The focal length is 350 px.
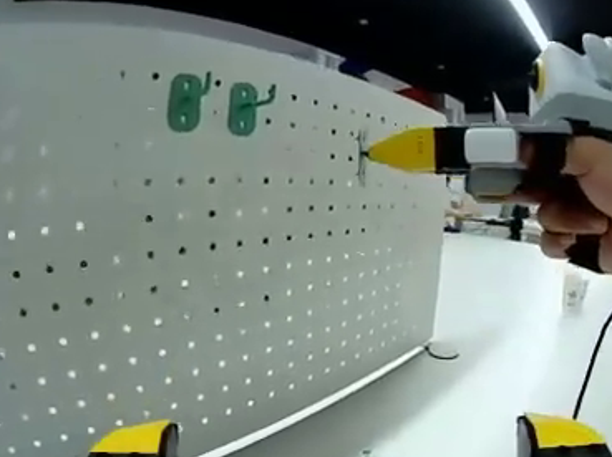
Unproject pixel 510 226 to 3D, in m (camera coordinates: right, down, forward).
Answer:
(1.332, -0.040, 2.032)

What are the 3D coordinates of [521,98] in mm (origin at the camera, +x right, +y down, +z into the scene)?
(3188, -2082, 4352)

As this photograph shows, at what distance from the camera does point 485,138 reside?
177 mm

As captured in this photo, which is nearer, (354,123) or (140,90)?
(140,90)

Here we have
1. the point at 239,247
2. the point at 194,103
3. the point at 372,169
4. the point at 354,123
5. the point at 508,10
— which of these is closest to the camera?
the point at 194,103

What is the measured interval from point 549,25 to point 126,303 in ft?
13.445

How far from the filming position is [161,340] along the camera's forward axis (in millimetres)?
246

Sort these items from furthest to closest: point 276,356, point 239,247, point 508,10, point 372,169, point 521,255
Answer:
point 508,10 → point 521,255 → point 372,169 → point 276,356 → point 239,247

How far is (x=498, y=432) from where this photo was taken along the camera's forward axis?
293 millimetres

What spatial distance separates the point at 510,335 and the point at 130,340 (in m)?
0.608

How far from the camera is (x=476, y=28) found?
297.4 centimetres

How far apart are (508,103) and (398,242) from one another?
5.585 meters

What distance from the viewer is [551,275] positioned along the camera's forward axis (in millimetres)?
979

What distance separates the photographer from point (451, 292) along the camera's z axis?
82.3cm

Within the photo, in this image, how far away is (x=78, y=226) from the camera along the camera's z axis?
20.1 cm

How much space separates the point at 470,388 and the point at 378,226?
0.250 metres

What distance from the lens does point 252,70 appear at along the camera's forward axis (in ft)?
0.896

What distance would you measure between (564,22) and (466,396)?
388.4cm

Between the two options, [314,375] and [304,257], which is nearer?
[304,257]

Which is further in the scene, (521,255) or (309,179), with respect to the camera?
(521,255)

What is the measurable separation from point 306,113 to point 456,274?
87.6 cm

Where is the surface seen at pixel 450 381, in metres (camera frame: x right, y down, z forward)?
(0.194, 0.208, 0.416)

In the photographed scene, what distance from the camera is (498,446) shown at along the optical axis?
272mm
